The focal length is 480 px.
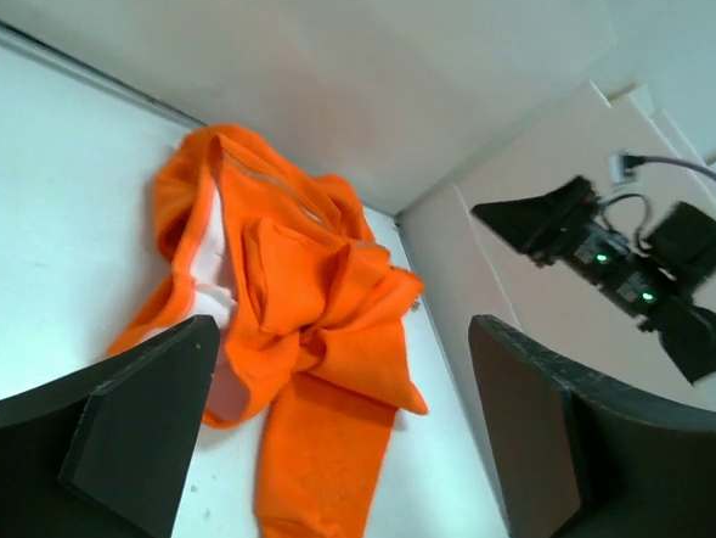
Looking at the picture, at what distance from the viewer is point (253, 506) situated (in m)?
0.475

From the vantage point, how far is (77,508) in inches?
3.05

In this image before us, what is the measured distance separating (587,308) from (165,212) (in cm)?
69.3

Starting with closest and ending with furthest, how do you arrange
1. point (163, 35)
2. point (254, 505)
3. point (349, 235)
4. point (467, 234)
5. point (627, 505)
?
point (627, 505)
point (254, 505)
point (163, 35)
point (349, 235)
point (467, 234)

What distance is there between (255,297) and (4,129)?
11.82 inches

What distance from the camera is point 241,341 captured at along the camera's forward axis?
502mm

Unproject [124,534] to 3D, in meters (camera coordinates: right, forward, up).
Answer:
(-0.046, 0.093, -0.052)

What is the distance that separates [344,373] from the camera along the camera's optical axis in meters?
0.604

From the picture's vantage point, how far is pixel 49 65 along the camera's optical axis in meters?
0.553

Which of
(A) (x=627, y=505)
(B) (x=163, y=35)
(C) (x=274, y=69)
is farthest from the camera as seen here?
(C) (x=274, y=69)

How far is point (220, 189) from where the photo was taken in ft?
1.817

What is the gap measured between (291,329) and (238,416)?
0.124 meters

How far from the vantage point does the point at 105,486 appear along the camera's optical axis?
0.086m

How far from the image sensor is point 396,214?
1.107 metres

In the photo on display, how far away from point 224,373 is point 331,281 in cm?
22.9

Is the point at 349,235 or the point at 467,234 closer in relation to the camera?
the point at 349,235

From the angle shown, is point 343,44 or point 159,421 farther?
point 343,44

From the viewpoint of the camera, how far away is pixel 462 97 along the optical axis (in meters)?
0.838

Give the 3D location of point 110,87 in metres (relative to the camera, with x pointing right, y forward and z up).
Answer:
(-0.320, 0.609, 0.234)

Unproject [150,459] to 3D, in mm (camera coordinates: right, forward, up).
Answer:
(-46, 103, -42)

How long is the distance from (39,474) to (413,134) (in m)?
0.883

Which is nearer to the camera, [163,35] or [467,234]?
[163,35]

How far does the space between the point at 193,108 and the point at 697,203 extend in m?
0.803
